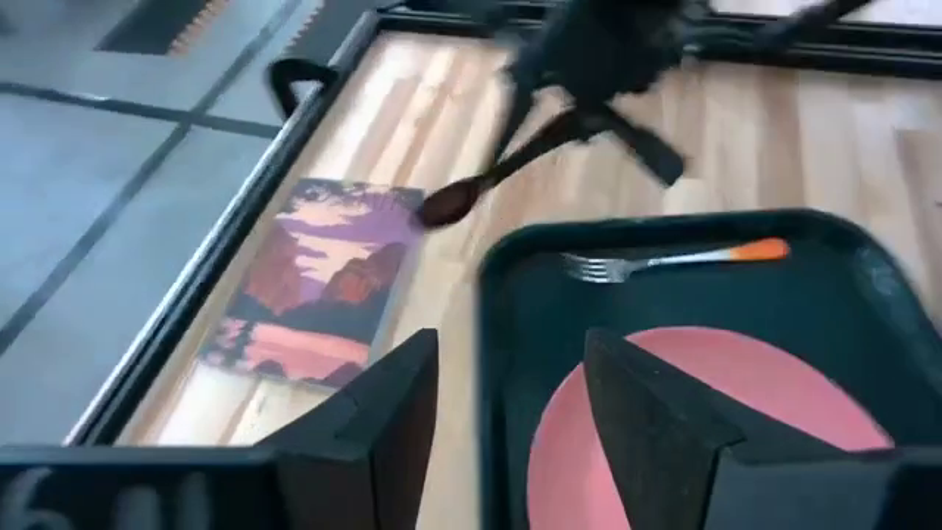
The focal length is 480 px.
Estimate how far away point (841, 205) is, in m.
0.456
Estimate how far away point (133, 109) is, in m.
2.006
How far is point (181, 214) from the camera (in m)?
1.657
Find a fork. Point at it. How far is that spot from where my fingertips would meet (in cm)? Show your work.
Where the fingertips would meet: pixel (518, 352), depth ≈ 11.0 cm
Fork: pixel (590, 270), depth ≈ 44.1 cm
Ahead = object depth − fingertip depth = 44.1 − 11.0 = 33.1 cm
Right of the fingertips ≈ 9.8 cm
Down from the fingertips ≈ -1.8 cm
Total distance = √(ahead² + right² + down²) = √(33.1² + 9.8² + (-1.8)²) = 34.6 cm
